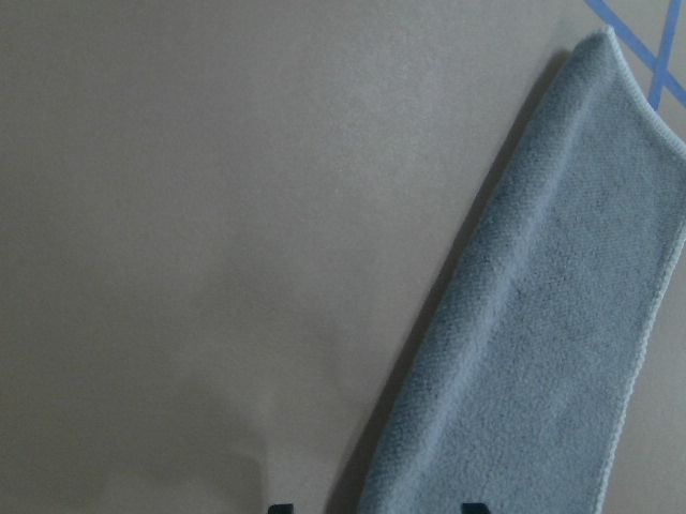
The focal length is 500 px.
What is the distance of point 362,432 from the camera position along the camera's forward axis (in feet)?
0.60

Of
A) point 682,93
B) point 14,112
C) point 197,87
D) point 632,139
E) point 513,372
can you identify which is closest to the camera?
point 14,112

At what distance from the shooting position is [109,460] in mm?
143

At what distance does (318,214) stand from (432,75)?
80mm

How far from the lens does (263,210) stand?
16.9cm

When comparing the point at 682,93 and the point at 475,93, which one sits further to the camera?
the point at 682,93

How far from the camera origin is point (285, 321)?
0.17 m

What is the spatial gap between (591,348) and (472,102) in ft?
0.41

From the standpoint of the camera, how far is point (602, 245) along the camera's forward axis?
0.791 feet

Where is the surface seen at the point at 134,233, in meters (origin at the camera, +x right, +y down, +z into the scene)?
(-0.063, -0.008, 0.150)

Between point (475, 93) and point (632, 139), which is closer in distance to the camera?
point (475, 93)

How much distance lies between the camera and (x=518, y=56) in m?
0.23

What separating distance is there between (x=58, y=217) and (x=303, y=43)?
0.10 metres

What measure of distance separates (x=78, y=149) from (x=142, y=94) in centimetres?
2.5

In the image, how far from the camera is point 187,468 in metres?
0.15

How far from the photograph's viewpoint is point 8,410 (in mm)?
133

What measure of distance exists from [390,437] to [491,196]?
109mm

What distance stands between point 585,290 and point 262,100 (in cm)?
16.9

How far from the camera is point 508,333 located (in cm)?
20.8

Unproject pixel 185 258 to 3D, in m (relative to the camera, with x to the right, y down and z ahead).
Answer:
(-0.049, 0.000, 0.156)

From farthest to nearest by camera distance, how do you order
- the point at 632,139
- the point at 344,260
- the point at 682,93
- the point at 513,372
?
1. the point at 682,93
2. the point at 632,139
3. the point at 513,372
4. the point at 344,260

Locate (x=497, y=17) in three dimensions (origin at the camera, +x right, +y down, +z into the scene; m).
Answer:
(0.070, -0.110, 0.225)

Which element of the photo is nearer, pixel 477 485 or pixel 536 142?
pixel 477 485
